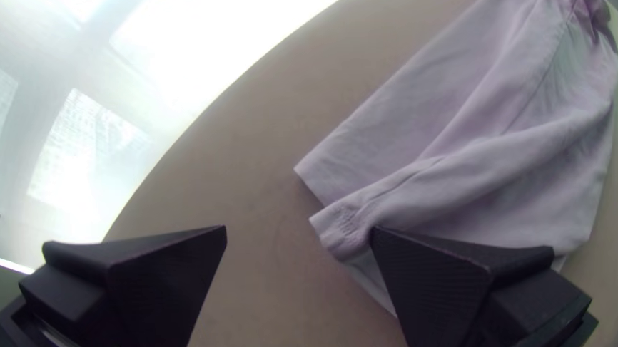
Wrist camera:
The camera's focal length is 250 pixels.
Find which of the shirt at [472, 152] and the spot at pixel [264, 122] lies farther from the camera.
The spot at pixel [264, 122].
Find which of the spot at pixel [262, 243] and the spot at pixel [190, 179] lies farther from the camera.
The spot at pixel [190, 179].
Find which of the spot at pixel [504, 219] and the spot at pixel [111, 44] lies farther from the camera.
The spot at pixel [111, 44].
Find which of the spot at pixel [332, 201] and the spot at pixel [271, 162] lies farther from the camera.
The spot at pixel [271, 162].
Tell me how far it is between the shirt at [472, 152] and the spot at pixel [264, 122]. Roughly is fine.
7in.
